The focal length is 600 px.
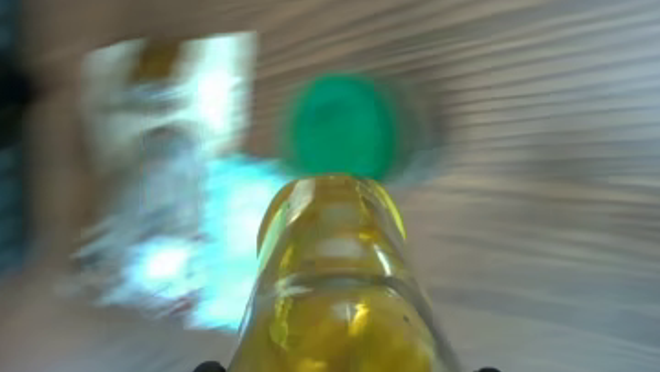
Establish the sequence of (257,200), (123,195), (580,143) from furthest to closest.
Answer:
1. (123,195)
2. (257,200)
3. (580,143)

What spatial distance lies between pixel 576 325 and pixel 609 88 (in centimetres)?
13.3

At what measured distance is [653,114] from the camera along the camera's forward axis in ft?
0.981

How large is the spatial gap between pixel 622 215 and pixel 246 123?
27.5 cm

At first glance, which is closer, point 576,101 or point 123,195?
point 576,101

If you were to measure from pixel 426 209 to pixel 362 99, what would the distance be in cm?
10.5

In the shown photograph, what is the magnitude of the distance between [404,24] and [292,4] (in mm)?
94

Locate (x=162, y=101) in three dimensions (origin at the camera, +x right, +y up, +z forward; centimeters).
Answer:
(-12.9, 6.6, 47.2)

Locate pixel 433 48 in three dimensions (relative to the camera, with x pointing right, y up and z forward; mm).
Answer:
(66, 86, 369)

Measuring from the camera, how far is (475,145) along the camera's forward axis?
35.6cm

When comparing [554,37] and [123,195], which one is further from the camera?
[123,195]

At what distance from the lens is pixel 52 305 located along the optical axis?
0.633m

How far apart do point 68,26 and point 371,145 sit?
1.366 feet

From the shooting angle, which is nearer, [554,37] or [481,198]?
[554,37]

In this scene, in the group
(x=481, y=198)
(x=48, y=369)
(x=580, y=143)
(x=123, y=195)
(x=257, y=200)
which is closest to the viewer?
(x=580, y=143)

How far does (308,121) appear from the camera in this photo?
0.325 meters

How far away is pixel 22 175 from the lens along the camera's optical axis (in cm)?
60.7

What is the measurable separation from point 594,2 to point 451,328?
21.1 centimetres

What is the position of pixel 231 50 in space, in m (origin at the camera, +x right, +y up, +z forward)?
(-0.074, 0.105, 0.463)

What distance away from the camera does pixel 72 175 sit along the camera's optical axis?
0.598 meters

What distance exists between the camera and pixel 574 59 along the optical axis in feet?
1.050

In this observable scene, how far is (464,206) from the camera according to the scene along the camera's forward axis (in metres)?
0.363

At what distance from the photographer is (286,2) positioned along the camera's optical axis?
0.433 m
